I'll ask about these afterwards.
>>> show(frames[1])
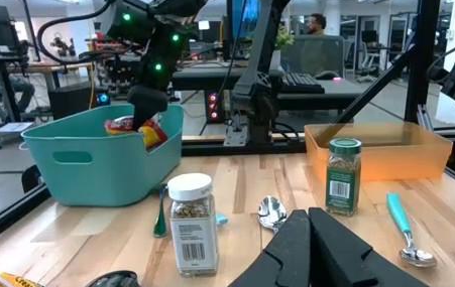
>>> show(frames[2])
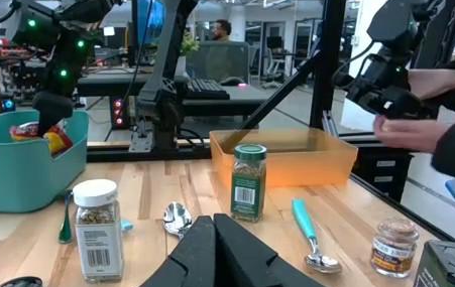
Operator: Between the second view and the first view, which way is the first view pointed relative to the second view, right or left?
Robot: left
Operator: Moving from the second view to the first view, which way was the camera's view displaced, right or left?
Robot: left
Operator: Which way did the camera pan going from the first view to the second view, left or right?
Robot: right
